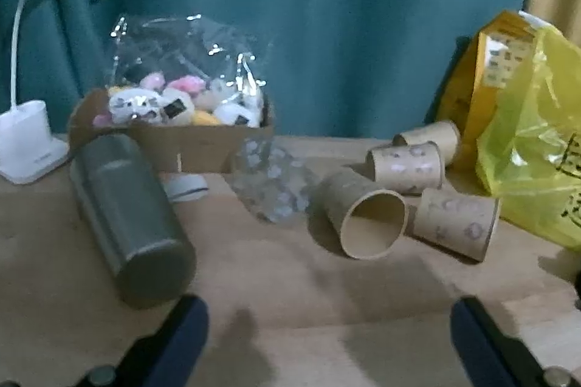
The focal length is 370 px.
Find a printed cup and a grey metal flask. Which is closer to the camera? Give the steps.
Printed cup: pixel (455, 215), depth ≈ 36.1 cm
Grey metal flask: pixel (132, 215), depth ≈ 25.1 cm
Comparison: 25.1 < 36.1
Answer: grey metal flask
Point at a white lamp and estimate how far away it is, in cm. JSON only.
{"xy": [25, 141], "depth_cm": 36.9}
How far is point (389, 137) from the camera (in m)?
0.611
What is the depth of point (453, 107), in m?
0.548
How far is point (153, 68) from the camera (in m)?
0.404
